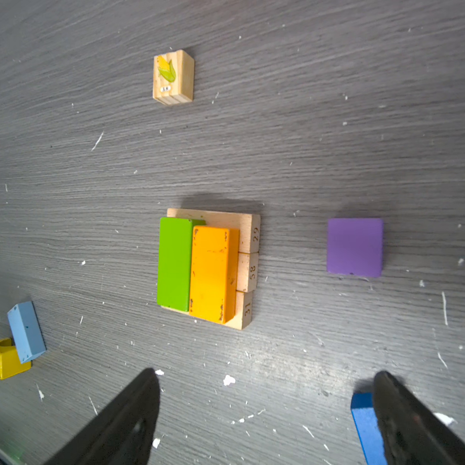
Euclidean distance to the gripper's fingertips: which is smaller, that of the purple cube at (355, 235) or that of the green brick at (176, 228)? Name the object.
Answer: the purple cube
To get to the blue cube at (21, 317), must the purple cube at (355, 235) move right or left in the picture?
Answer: left
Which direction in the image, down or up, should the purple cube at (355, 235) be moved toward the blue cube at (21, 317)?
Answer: down
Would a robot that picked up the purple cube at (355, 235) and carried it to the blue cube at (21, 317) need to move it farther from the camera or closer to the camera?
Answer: farther
